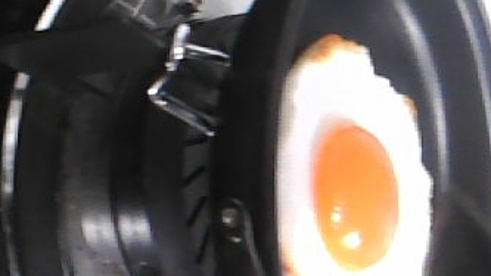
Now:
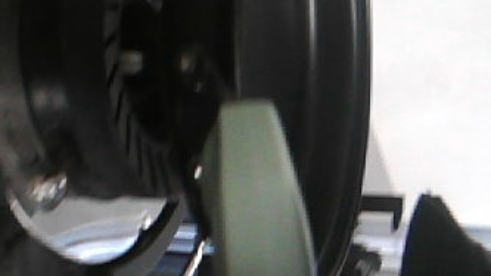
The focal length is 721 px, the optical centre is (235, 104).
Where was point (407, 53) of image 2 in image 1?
out of view
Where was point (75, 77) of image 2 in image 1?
[159, 216]
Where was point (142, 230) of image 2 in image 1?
out of view
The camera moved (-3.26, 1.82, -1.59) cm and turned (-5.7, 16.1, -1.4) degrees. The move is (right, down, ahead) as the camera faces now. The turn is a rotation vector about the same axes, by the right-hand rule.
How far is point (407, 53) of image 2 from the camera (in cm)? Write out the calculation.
Same point in image 1: out of view, so can't triangulate
Depth ≈ 75.0 cm
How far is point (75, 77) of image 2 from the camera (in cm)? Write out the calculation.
Same point in image 1: (159, 216)
Lens distortion: small
Without the rotation = (159, 216) rotated by (5.7, -16.1, 1.4) degrees = (-58, 144)
Disparity in x = -58 − 75 = -133 px
Pixels from centre = -58 − 235 = -293 px
Depth = (focal length × move right − pixels from centre × move ahead) / disparity = (721 × (-3.26) − (-293) × (-1.59)) / (-133) = (-2350.46 − 465.87) / (-133) = -2816.33 / (-133) = 21.2 cm
